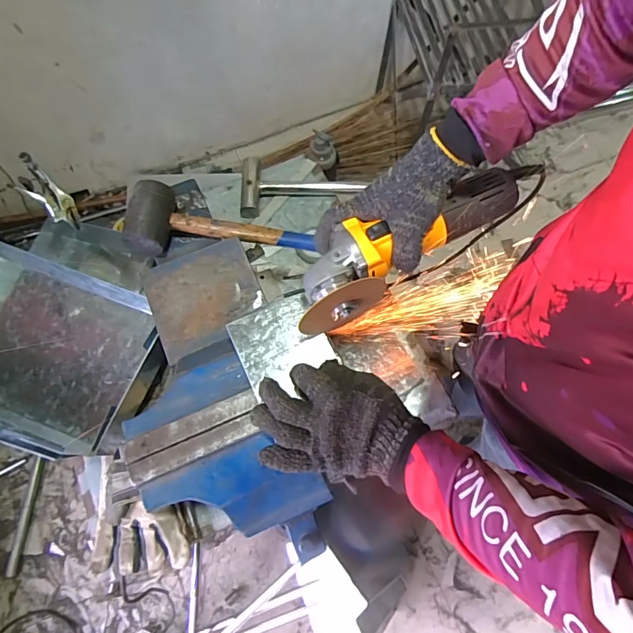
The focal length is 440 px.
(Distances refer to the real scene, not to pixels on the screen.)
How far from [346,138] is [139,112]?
26.07 inches

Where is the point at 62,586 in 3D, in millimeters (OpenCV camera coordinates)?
(-626, 665, 1074)

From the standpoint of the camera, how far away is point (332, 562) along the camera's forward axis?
2.865 feet

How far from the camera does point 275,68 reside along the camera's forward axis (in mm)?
1416

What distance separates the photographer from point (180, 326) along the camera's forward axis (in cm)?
58.7

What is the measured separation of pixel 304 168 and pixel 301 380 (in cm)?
60.3

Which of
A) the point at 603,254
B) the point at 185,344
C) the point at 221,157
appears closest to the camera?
the point at 603,254

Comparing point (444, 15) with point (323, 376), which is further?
point (444, 15)

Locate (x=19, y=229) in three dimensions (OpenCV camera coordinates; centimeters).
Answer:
(-97.1, -28.5, 142.0)

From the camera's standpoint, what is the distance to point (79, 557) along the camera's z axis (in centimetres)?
110.1

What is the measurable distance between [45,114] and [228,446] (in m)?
1.184

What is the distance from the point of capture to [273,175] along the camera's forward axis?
894 mm

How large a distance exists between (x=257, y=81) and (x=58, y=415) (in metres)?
1.220

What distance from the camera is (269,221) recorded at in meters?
0.870

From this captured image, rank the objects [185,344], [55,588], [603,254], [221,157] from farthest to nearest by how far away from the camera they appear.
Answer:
[221,157]
[55,588]
[185,344]
[603,254]

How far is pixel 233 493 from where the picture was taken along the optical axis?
0.456 metres

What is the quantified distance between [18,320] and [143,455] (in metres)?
0.417

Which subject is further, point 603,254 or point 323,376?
point 323,376

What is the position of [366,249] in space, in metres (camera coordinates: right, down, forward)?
(0.052, -0.070, 0.453)

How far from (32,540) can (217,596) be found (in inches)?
19.50

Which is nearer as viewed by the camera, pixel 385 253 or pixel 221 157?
pixel 385 253

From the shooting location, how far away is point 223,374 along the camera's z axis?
0.499 m

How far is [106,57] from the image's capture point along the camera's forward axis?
3.774 ft
